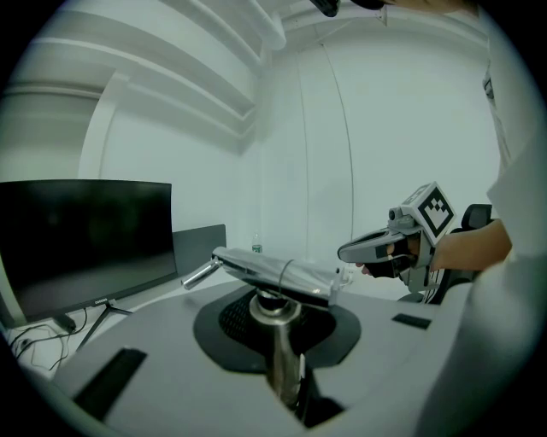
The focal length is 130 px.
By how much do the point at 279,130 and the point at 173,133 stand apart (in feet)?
2.52

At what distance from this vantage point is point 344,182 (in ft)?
2.53

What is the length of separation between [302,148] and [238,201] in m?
0.64

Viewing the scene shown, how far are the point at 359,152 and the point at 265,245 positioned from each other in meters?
0.99

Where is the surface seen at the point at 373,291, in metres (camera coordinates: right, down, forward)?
(0.650, 0.489, 0.658)

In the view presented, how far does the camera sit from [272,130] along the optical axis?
0.96 meters

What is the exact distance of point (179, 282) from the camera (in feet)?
1.72

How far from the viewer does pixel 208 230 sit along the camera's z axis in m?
0.71

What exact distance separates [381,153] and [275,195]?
809 mm

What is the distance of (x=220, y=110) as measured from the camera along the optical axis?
29.91 inches

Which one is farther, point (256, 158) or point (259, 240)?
point (256, 158)

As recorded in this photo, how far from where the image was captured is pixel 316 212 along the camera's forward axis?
0.87 meters

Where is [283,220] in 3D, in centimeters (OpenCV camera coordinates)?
(7.0, 2.4, 98.5)

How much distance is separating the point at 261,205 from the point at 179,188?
62.4cm

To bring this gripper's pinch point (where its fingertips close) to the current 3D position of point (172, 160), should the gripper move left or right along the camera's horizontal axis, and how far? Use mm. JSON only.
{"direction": "left", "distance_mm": 532}

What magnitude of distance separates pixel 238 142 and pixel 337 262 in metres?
1.22

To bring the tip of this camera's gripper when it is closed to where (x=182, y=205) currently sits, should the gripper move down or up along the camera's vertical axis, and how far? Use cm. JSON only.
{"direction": "up", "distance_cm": 12.0}

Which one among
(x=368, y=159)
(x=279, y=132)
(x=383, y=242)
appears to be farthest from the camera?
(x=279, y=132)

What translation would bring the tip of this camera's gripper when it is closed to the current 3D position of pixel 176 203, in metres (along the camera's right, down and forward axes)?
(-0.515, -0.126, 0.464)

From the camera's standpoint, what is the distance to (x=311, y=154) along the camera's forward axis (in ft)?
2.79

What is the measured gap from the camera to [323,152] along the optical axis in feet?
2.66

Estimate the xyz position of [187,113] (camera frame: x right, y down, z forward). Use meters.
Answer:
(-0.507, -0.614, 0.546)

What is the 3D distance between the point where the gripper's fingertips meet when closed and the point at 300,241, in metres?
0.85

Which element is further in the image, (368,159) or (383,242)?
(368,159)

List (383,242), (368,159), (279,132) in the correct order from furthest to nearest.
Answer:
(279,132) > (368,159) > (383,242)

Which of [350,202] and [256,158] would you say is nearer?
[350,202]

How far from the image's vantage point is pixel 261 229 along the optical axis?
3.531 feet
